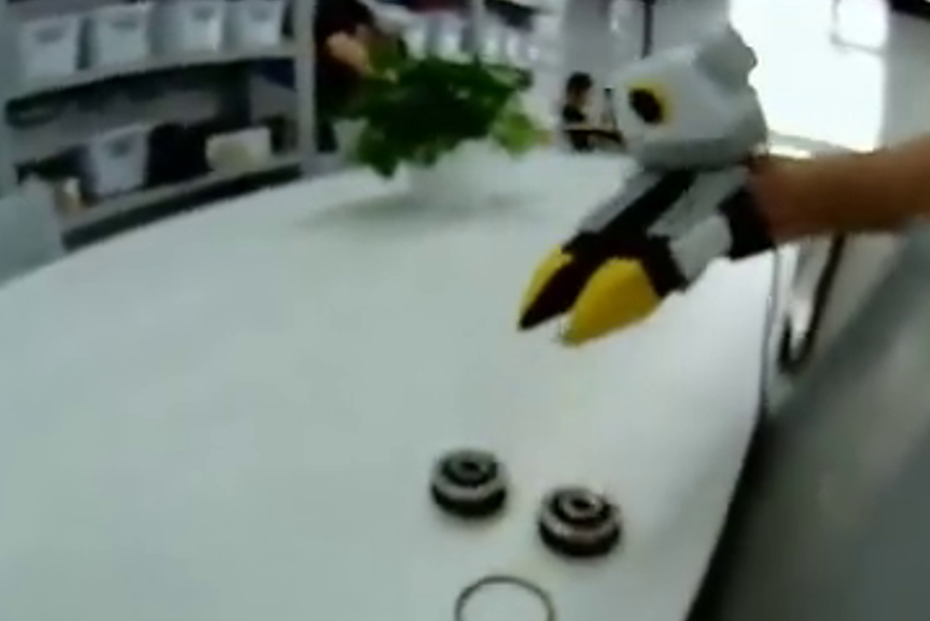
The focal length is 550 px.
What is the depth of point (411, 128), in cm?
82.2
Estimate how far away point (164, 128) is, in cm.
186.6
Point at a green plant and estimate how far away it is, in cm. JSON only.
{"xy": [416, 107], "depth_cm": 79.7}
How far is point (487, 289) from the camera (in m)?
0.592
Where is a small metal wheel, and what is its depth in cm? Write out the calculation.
Pixel: (578, 523)
Edge pixels: (539, 522), (619, 522)
Size in the image = 619 - 539 = 80 px
Real size ~ 4.1 cm
Distance = focal length * real size / size in the image = 550 * 4.1 / 80 = 28.2 cm
